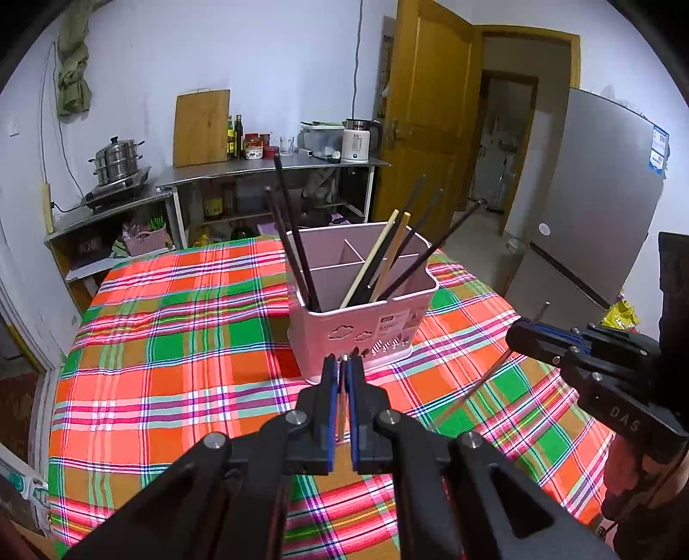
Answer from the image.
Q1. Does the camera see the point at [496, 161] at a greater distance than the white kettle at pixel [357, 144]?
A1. Yes

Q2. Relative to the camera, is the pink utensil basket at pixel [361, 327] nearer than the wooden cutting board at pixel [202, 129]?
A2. Yes

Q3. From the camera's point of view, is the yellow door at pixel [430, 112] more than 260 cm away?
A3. No

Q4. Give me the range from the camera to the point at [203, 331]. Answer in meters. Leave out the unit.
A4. 0.315

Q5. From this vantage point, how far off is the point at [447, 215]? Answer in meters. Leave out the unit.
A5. 1.970

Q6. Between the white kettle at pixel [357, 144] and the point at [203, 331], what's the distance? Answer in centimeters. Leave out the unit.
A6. 121.4

